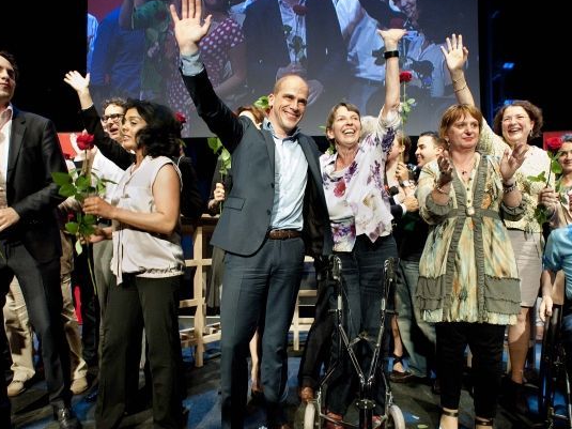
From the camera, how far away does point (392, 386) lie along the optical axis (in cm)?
339

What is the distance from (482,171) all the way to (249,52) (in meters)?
4.41

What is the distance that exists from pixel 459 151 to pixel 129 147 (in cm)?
178

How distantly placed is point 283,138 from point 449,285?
1.13m

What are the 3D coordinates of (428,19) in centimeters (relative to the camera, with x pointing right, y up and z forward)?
(179, 246, 612)

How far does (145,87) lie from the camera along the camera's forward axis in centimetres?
640

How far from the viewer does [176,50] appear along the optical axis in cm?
647

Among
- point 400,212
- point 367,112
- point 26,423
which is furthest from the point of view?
point 367,112

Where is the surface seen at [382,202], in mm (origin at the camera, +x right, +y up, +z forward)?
(543, 66, 2726)

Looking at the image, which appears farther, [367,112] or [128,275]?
[367,112]

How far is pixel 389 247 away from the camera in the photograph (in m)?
2.74

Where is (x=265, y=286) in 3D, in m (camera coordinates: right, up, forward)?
(-0.10, -0.35, 2.32)

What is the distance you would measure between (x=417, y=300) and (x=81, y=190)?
1.80 metres

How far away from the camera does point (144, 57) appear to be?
638 centimetres

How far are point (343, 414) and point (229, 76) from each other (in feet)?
15.4

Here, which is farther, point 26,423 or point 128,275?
point 26,423

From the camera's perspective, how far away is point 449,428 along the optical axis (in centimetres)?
255

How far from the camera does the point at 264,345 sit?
2.38 m

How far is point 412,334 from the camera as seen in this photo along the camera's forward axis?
3.47 meters

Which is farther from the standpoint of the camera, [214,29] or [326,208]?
[214,29]

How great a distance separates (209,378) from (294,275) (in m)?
1.68

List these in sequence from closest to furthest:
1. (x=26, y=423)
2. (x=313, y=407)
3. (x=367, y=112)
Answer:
(x=313, y=407) < (x=26, y=423) < (x=367, y=112)

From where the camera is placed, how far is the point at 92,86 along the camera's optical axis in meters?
6.51
